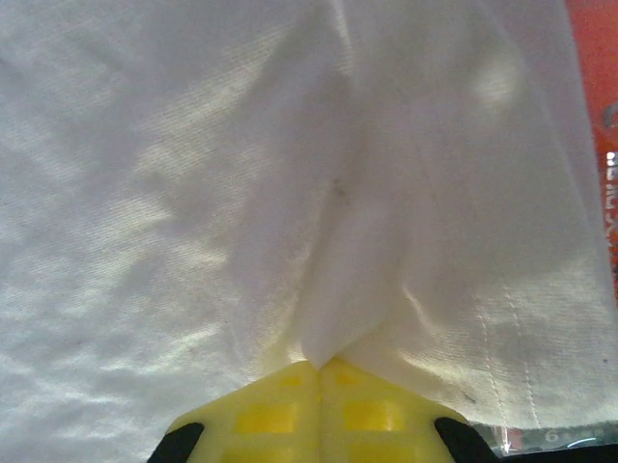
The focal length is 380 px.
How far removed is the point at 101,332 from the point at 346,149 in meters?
0.09

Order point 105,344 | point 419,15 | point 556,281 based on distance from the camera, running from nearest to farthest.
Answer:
point 419,15 → point 556,281 → point 105,344

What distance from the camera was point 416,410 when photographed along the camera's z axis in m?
0.07

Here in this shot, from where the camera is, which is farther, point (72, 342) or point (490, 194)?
point (72, 342)

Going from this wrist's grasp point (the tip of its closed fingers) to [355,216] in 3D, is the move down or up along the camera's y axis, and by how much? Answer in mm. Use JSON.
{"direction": "up", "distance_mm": 40}

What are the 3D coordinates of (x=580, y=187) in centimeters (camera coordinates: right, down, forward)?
(5.8, -1.0, 8.0)

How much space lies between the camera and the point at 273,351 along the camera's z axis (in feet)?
0.35

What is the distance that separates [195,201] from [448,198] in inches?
2.26

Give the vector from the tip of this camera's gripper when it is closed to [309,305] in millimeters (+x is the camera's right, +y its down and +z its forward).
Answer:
(-2, -17, 5)

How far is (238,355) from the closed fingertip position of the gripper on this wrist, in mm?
28

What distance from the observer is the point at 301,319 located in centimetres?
10.0

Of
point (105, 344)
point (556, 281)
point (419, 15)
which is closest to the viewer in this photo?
point (419, 15)

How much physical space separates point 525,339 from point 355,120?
2.76 inches

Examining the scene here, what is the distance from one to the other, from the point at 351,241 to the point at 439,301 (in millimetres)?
27

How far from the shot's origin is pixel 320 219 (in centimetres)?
8.8

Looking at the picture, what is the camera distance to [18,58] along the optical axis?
0.08 m

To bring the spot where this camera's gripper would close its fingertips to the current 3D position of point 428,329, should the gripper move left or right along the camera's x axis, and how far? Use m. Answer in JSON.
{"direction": "right", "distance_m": 0.028}

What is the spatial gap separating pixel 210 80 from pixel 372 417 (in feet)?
0.24

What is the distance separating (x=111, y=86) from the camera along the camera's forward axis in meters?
0.08

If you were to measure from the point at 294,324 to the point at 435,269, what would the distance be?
0.131 ft

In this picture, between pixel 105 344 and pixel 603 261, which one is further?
pixel 105 344

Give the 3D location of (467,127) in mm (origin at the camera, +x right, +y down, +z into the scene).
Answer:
(31, -21, 75)

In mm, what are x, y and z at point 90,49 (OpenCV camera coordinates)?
(-44, -36, 74)

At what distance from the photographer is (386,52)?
7.1 cm

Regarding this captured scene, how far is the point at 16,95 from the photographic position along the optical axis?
79 millimetres

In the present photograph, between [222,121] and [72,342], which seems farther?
[72,342]

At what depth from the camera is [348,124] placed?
78 millimetres
